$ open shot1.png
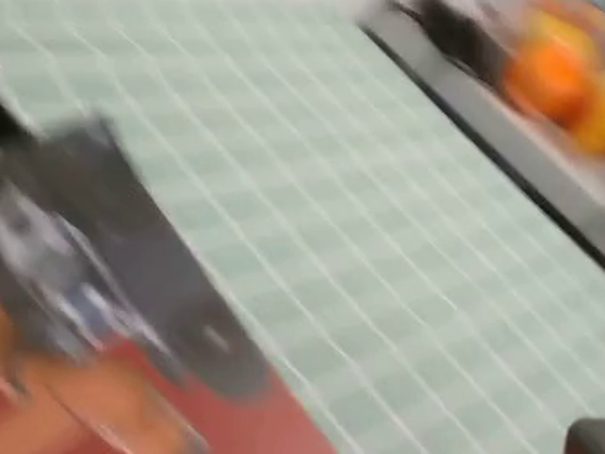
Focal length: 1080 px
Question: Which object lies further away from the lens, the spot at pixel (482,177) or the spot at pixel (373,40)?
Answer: My answer is the spot at pixel (373,40).

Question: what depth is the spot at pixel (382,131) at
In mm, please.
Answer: It's roughly 1021 mm from the lens.

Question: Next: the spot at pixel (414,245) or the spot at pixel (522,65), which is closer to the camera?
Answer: Should be the spot at pixel (414,245).

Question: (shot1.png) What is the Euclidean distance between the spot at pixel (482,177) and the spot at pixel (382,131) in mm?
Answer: Close to 131 mm.

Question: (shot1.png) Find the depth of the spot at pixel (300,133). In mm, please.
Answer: Around 906 mm.

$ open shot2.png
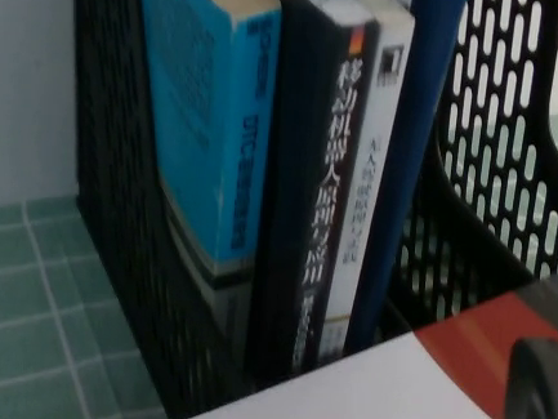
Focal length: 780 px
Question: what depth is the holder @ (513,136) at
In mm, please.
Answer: 530 mm or so.

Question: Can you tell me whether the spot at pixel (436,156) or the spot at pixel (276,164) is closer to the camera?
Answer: The nearer one is the spot at pixel (276,164).

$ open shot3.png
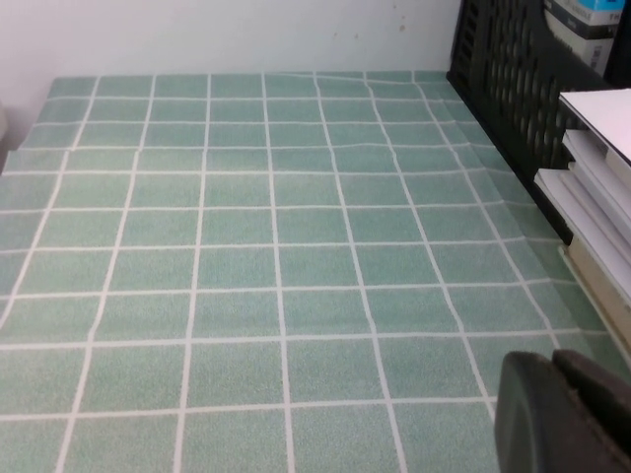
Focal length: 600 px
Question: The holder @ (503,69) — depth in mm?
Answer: That's 498 mm.

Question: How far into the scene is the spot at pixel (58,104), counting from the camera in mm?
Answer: Estimated at 525 mm.

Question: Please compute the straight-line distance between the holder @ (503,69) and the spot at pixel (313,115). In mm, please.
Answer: 164 mm

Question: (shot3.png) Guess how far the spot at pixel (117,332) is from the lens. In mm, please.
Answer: The camera is 332 mm from the spot at pixel (117,332).

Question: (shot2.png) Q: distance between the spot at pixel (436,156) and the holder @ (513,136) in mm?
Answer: roughly 64 mm

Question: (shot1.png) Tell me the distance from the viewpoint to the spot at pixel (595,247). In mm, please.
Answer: Maybe 1192 mm.

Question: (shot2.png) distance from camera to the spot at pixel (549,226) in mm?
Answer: Roughly 521 mm from the viewpoint.

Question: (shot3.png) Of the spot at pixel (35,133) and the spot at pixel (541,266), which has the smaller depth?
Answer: The closer one is the spot at pixel (541,266).

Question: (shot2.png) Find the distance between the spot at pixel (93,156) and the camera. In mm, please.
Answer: Roughly 504 mm.

